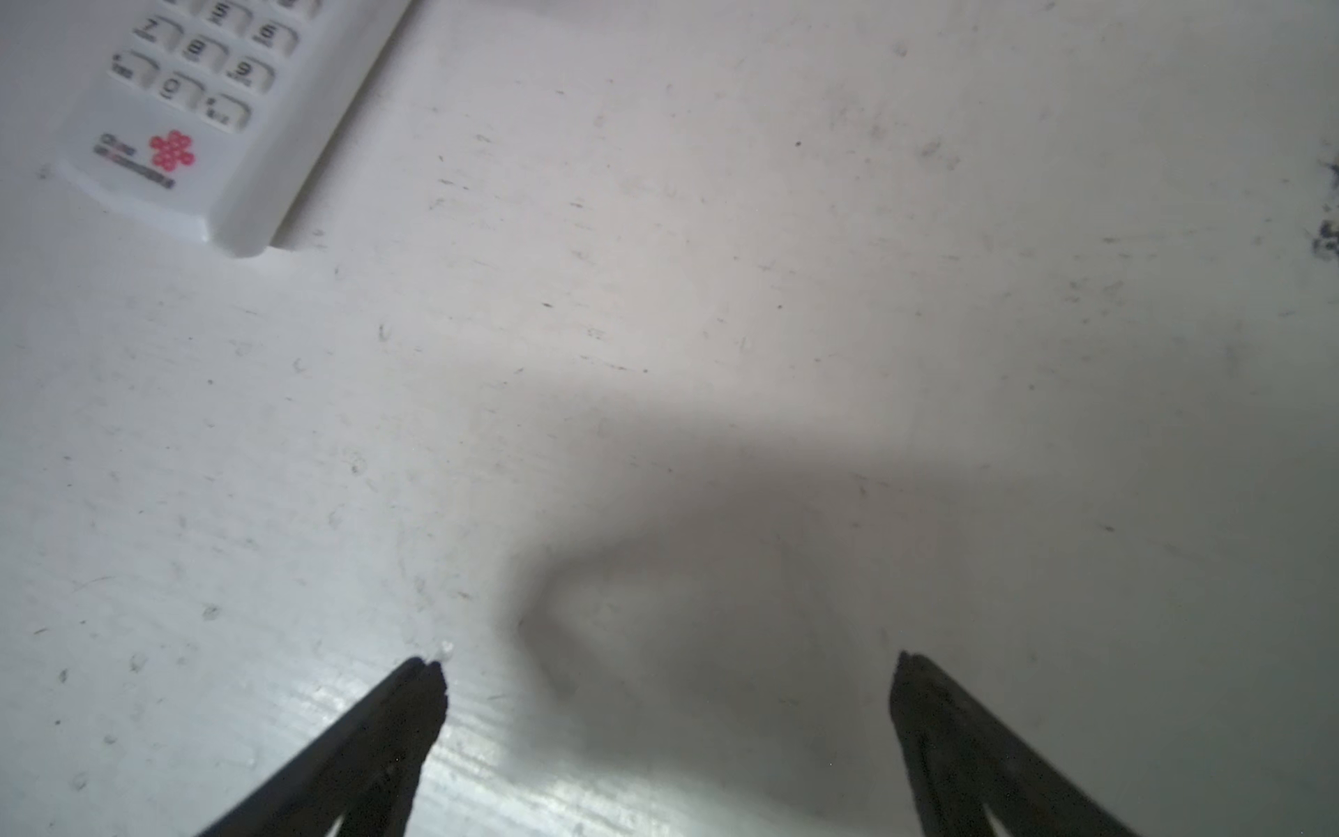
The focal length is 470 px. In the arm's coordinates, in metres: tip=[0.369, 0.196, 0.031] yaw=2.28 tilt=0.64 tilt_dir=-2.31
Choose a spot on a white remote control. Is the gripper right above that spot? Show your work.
White remote control: at (197, 134)
Going straight down, the gripper lands at: (669, 649)
Error right in the image ≈ -0.114 m
Error up in the image ≈ 0.115 m
Image right, in the arm's axes = (cos(yaw), sin(yaw)) = (cos(2.28), sin(2.28)) = (-0.651, 0.759)
Image up, in the arm's axes = (-sin(yaw), cos(yaw)) = (-0.759, -0.651)
Move = error right × image right + error up × image up = -0.114 × (-0.651, 0.759) + 0.115 × (-0.759, -0.651) = (-0.013, -0.161) m
New position = tip + move = (0.369, 0.196) + (-0.013, -0.161) = (0.356, 0.035) m
Distance to move = √((-0.013)² + (-0.161)²) = 0.162 m
Lined up (within 0.02 m)? 0.162 ≥ 0.02, so no
